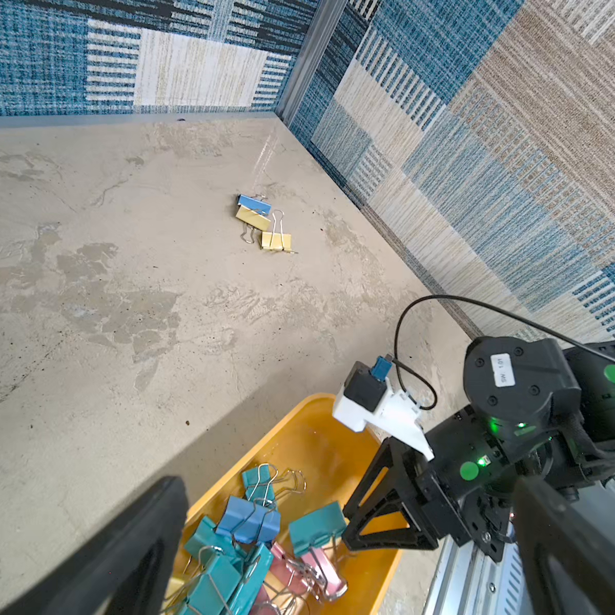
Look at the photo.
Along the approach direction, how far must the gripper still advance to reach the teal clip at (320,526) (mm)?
roughly 130 mm
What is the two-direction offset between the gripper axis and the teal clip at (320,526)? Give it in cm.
left: 3.1 cm, down: 22.9 cm
